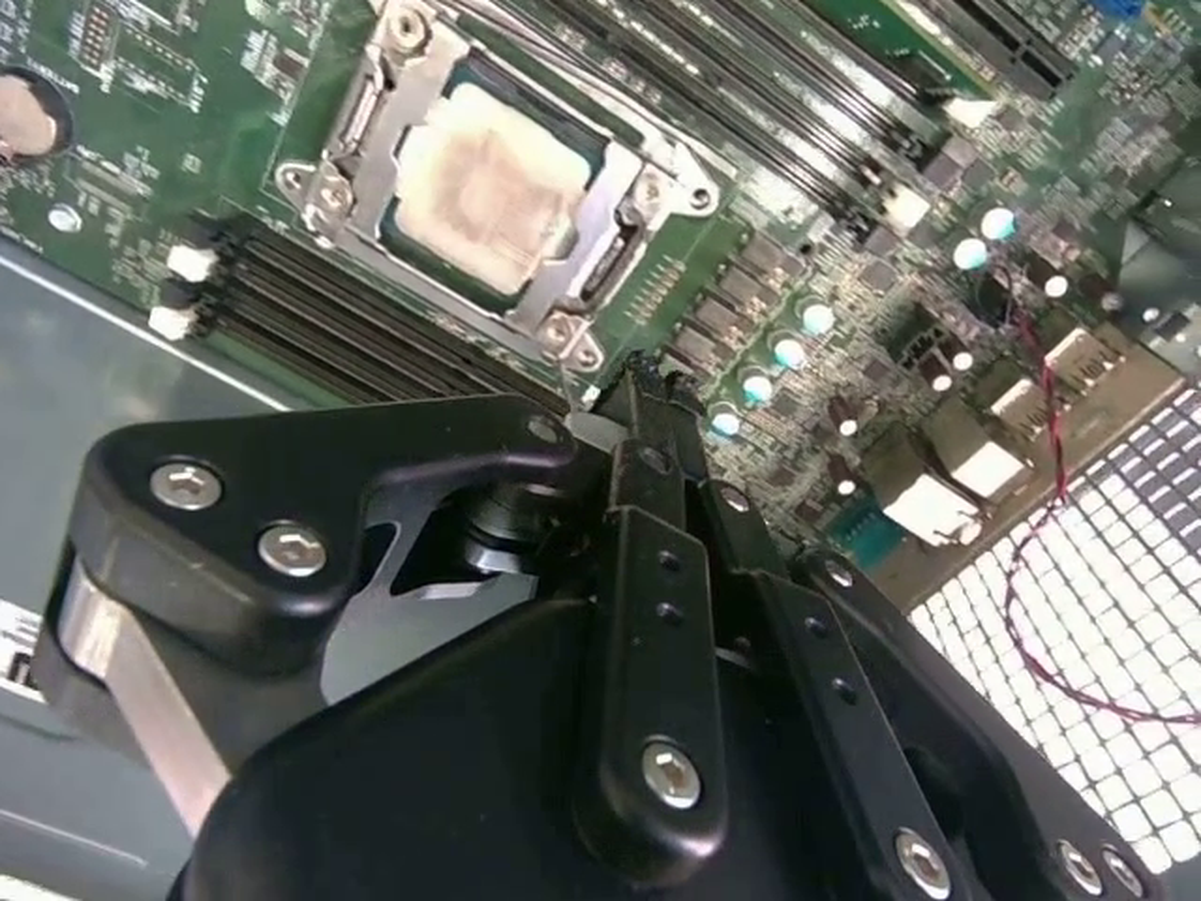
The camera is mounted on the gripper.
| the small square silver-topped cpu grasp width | 4.8 centimeters |
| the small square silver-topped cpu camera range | 19.0 centimeters |
